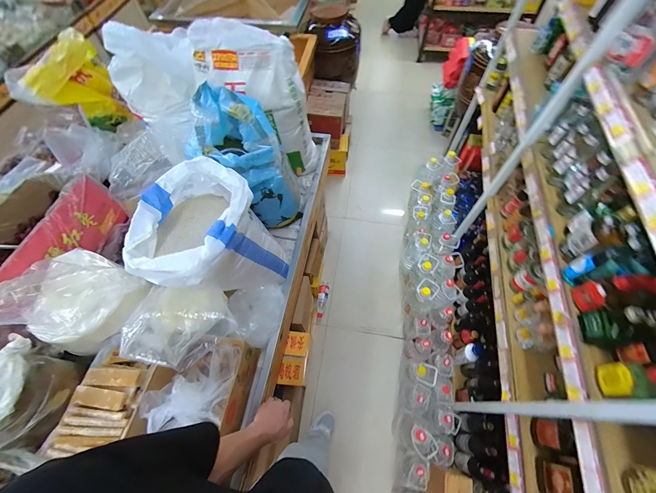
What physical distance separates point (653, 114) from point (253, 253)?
3.488 feet

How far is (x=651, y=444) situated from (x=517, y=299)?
0.465 m

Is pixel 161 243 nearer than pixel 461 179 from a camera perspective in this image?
Yes

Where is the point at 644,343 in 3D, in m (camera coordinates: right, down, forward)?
(0.710, 0.217, 0.621)

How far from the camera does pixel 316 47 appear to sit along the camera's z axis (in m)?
2.001

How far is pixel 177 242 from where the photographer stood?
745 mm

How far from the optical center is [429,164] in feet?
6.412

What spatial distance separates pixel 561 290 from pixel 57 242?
1.490 m

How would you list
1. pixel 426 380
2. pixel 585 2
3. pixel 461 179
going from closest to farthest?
pixel 585 2 < pixel 426 380 < pixel 461 179

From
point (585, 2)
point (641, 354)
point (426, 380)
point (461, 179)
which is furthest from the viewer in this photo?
point (461, 179)

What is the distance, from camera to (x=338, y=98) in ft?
6.667

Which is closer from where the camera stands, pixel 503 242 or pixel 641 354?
pixel 641 354

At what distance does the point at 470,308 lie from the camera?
1436 millimetres

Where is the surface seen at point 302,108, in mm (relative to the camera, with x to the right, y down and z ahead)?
(-95, -511, 1024)

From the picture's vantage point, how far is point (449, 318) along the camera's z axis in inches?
57.72

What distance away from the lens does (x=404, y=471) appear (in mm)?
1248

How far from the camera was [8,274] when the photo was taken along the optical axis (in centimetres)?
73.8

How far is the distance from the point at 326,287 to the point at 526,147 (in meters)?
1.205

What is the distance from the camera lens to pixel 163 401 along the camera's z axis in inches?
26.69

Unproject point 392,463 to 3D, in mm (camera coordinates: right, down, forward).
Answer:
(313, 1046, 1332)

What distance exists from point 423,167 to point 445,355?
4.198 ft

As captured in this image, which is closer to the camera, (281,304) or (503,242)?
(281,304)

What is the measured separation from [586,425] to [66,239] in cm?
148.1
